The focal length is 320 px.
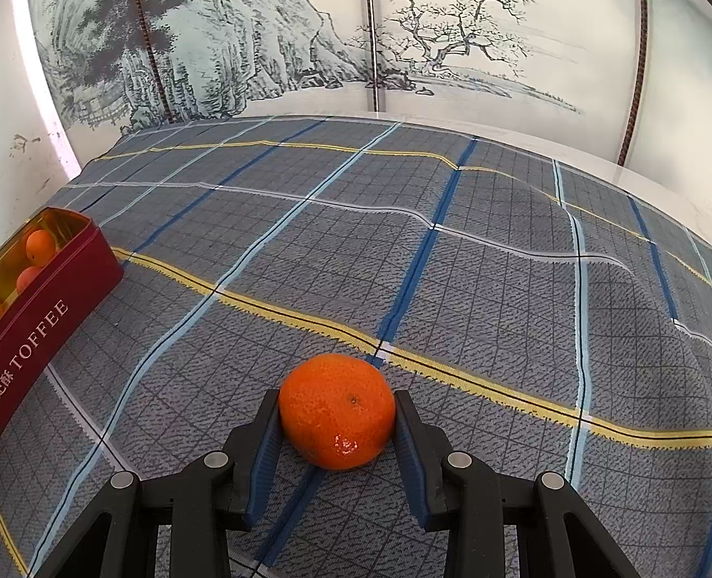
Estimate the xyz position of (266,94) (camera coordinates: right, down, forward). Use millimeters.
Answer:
(-177, -408, 566)

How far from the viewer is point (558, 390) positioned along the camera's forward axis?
12.6cm

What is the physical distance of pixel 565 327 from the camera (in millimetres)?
151

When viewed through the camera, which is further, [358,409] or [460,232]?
[460,232]

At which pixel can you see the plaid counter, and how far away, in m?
(491,300), 0.167 m

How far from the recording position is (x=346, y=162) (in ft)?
0.979

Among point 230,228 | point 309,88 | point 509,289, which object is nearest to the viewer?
point 509,289

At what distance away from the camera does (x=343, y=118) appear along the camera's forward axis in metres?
0.419

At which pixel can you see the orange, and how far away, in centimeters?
(337, 409), 9.5 centimeters

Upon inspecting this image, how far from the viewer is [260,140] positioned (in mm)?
370

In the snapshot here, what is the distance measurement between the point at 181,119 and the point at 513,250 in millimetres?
776

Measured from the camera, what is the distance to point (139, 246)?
0.224 meters

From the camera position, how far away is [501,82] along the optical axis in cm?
44.1

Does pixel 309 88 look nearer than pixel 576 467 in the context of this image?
No

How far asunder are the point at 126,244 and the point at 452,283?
261 mm

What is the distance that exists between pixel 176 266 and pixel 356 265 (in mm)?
125

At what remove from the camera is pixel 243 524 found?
0.056 m

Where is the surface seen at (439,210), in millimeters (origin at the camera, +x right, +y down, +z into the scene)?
(62, -58, 230)

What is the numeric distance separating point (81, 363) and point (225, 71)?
650 millimetres
